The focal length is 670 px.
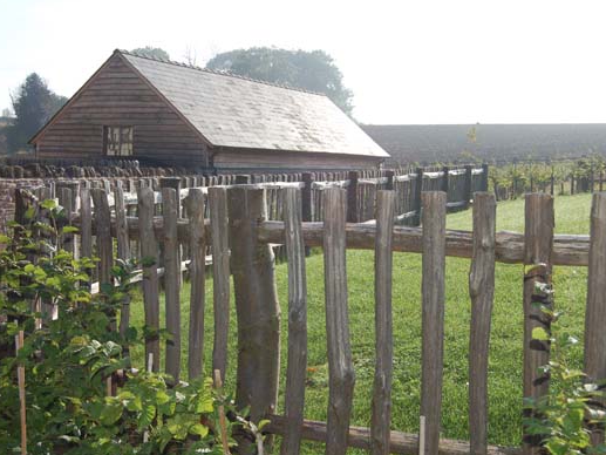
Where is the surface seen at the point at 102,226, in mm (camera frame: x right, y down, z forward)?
(-1356, -4, 4470)

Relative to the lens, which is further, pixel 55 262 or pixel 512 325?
pixel 512 325

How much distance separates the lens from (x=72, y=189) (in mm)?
5091

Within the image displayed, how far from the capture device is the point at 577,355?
5431 mm

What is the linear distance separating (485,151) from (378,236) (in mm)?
67310

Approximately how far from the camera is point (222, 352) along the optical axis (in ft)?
12.1

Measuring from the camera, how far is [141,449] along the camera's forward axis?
2519 mm

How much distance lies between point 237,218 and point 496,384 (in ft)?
8.80

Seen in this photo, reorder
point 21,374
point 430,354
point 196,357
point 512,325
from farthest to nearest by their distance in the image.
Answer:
1. point 512,325
2. point 196,357
3. point 430,354
4. point 21,374

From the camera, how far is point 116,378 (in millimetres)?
3989

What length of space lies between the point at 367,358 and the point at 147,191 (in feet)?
8.87

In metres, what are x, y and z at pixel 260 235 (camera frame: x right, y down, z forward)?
(-0.23, 0.04, 3.60)

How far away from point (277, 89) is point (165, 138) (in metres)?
9.82

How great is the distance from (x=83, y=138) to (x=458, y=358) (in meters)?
21.5

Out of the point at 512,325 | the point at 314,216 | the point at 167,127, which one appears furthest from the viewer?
the point at 167,127

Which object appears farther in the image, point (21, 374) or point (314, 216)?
point (314, 216)

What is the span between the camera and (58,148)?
987 inches

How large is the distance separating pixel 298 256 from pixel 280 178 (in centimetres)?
968

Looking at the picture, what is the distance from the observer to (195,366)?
379 cm

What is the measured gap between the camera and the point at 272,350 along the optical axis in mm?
3663

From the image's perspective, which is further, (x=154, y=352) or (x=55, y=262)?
(x=154, y=352)

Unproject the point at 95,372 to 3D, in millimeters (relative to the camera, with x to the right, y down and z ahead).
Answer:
(-854, 596, 2721)

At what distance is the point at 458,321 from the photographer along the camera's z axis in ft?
22.0
